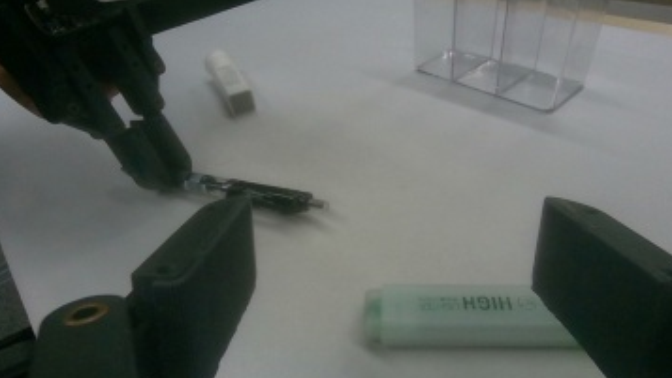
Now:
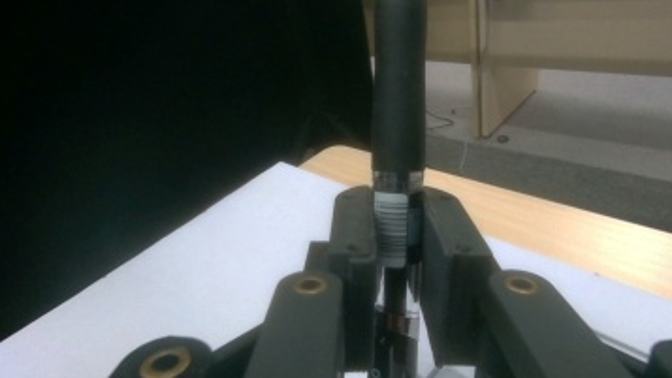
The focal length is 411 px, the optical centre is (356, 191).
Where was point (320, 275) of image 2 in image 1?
on the gripper
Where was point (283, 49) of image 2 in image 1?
out of view
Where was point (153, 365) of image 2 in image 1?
on the gripper
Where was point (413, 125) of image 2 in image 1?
out of view
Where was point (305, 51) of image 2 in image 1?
out of view
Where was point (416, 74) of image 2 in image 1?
out of view
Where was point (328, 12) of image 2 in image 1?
out of view
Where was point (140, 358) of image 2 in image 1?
on the gripper
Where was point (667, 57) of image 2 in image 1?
out of view
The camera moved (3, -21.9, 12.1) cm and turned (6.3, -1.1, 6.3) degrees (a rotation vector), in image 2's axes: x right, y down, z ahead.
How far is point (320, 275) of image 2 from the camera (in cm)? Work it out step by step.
In image 1: it moves with the camera, so can't triangulate
Estimated depth ≈ 7.2 cm
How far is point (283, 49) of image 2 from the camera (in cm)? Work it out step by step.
In image 1: out of view, so can't triangulate
Estimated depth ≈ 130.0 cm
